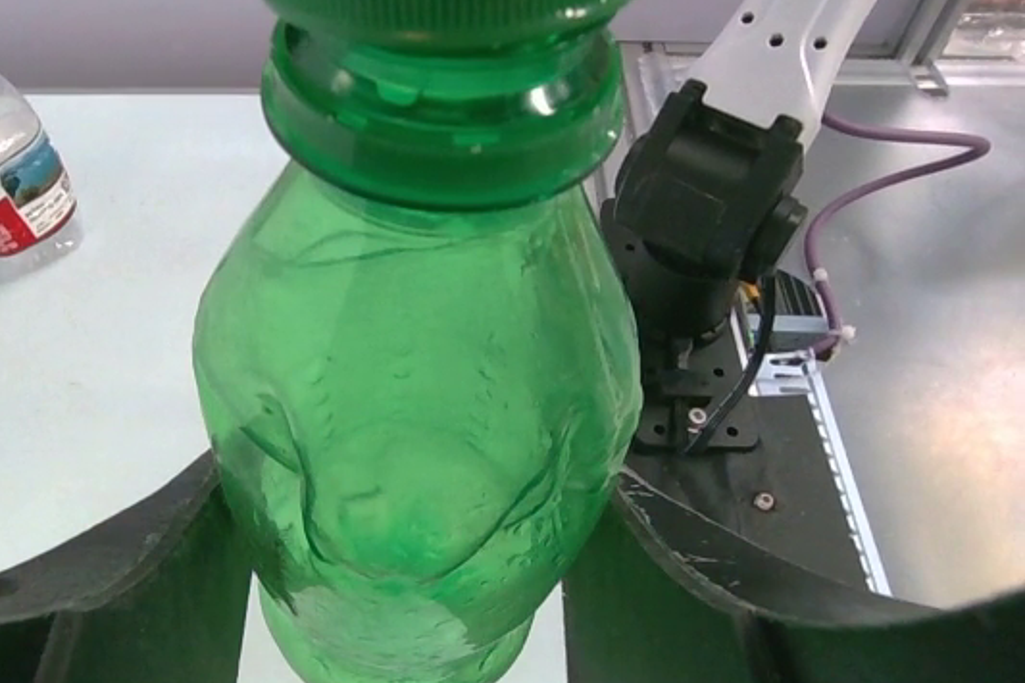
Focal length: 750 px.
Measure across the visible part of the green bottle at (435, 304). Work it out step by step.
Real size ≈ 5.6 cm
Opposite edges: (201, 298), (630, 310)
Size in the image = sqrt((630 - 201)^2 + (310 - 298)^2) = 429 px
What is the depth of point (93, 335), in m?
0.48
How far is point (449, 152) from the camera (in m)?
0.07
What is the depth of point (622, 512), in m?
0.10
